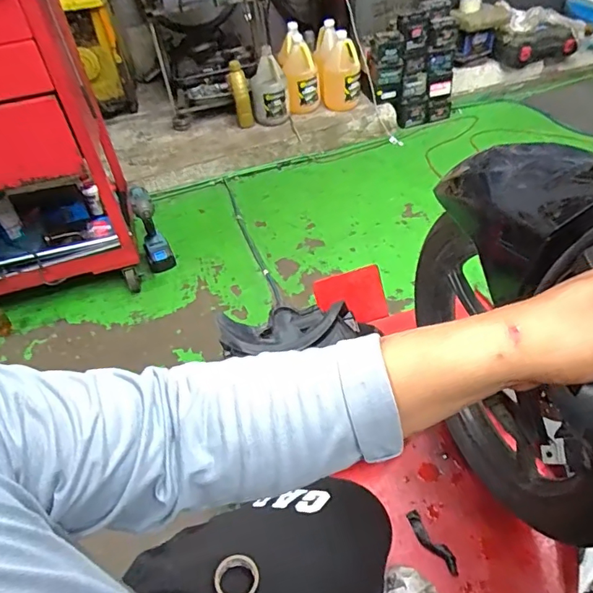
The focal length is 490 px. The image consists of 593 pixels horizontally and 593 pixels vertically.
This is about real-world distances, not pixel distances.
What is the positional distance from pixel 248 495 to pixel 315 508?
0.976 ft

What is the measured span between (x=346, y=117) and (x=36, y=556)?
2.114 meters

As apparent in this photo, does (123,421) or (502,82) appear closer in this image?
(123,421)

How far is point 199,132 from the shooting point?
2176mm

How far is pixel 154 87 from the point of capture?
8.718ft

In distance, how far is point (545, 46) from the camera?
2.248 metres

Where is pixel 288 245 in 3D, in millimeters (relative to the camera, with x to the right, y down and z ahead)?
(-26, -170, 1618)

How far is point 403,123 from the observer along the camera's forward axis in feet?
7.165

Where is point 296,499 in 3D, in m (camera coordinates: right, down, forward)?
(0.000, 0.259, 0.621)

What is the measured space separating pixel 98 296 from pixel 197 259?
327mm

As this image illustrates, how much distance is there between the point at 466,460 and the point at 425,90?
1796 mm

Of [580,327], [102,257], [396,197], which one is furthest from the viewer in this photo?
[396,197]

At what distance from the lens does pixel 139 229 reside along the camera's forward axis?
67.31 inches

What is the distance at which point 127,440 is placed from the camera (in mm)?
302

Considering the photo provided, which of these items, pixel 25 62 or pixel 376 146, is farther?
pixel 376 146

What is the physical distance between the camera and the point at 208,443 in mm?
324

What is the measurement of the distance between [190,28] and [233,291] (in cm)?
171.5

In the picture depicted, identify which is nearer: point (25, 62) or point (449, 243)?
point (449, 243)

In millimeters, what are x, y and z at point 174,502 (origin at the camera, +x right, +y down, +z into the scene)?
(-84, 142, 334)

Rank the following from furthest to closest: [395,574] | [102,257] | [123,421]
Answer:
[102,257] → [395,574] → [123,421]

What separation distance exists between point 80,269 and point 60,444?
1235mm

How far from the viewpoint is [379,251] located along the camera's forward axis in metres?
1.522

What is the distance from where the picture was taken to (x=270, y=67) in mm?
2022
